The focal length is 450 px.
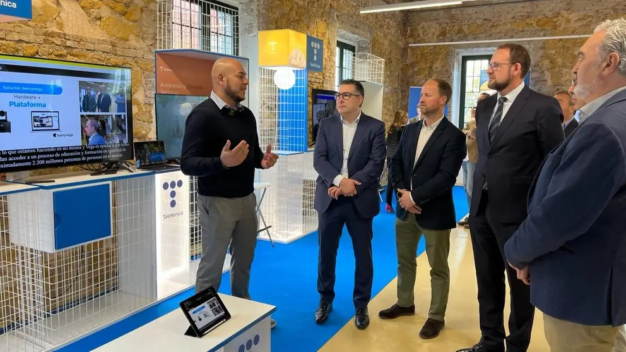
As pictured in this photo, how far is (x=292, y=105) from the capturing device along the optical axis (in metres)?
5.87

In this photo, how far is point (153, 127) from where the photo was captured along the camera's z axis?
408 cm

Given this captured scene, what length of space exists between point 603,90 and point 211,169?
189 centimetres

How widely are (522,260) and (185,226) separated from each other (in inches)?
122

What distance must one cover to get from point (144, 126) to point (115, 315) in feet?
5.23

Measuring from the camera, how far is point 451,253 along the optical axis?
5176 mm

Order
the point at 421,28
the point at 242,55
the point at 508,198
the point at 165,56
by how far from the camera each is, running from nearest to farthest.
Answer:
the point at 508,198 < the point at 165,56 < the point at 242,55 < the point at 421,28

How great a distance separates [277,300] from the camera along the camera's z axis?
376 cm

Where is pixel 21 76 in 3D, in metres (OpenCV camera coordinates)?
(-1.79, -0.61, 2.78)

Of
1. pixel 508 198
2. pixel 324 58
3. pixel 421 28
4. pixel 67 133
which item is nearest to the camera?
pixel 508 198

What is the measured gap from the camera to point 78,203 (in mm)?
2916

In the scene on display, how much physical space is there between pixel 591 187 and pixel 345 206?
6.36ft

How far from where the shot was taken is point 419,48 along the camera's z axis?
1034 cm

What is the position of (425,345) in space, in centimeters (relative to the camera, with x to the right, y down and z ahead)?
(75, 113, 304)

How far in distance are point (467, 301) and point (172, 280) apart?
256 cm

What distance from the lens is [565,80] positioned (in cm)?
891

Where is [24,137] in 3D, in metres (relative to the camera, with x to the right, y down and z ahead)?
(-1.81, -0.24, 2.84)

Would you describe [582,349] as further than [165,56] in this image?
No

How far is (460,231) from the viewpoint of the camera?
620 centimetres

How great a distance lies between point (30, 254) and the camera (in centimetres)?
318

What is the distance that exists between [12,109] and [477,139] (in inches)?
112

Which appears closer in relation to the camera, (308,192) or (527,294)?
(527,294)

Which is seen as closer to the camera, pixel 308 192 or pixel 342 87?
pixel 342 87
